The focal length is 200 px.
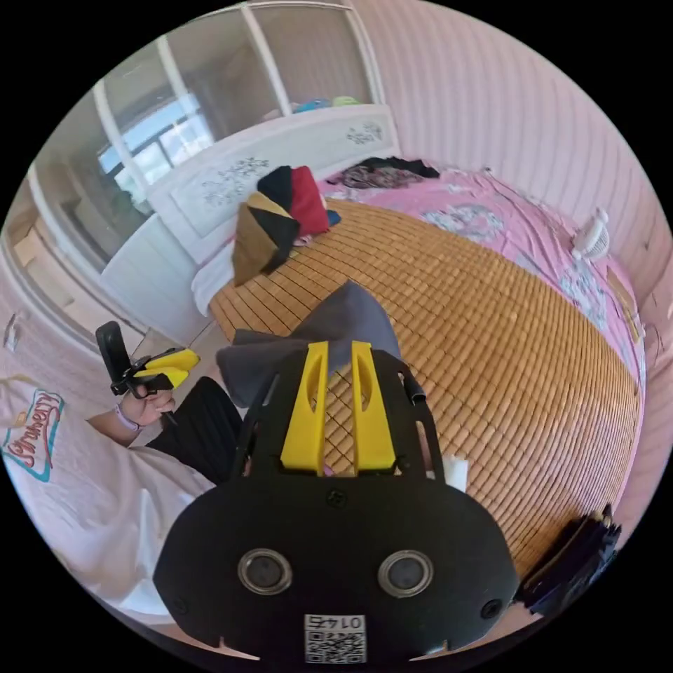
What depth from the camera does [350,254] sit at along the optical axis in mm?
585

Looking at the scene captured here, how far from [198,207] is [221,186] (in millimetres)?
155

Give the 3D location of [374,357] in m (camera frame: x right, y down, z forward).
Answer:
(0.019, 0.008, 0.100)

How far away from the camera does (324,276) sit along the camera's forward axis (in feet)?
1.824

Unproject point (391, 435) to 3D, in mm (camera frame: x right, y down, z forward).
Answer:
(20, 34, 65)

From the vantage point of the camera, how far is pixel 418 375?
14.47 inches

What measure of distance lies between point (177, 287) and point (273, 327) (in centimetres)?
97.5

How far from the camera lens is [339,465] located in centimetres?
31.8

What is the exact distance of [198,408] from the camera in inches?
14.09

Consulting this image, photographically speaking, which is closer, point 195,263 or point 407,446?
point 407,446

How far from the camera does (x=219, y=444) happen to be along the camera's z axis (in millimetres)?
342

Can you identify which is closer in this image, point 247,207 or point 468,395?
point 468,395

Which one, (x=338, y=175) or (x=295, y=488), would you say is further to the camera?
(x=338, y=175)

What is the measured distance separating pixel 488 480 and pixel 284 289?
0.677 m

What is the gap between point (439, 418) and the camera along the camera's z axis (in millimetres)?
318

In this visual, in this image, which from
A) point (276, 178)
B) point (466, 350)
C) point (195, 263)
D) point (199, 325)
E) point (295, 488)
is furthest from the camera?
point (199, 325)

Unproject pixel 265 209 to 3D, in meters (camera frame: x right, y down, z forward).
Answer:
(-0.252, -0.464, 0.568)

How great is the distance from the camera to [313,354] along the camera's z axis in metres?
0.103

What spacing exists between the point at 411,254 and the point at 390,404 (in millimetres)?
578

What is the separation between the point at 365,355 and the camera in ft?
0.338

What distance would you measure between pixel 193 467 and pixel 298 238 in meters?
0.708

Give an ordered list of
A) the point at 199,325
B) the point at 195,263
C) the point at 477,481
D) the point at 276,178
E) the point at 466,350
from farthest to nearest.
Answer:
the point at 199,325
the point at 195,263
the point at 276,178
the point at 466,350
the point at 477,481

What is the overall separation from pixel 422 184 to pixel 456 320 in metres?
0.933
